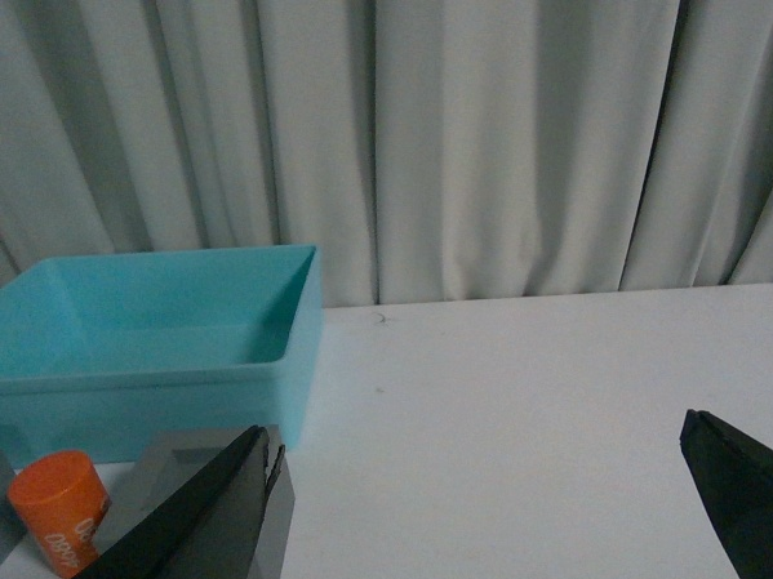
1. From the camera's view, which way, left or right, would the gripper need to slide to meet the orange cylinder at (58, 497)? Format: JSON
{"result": "left"}
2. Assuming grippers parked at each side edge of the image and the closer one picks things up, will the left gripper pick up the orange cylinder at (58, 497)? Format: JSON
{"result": "yes"}
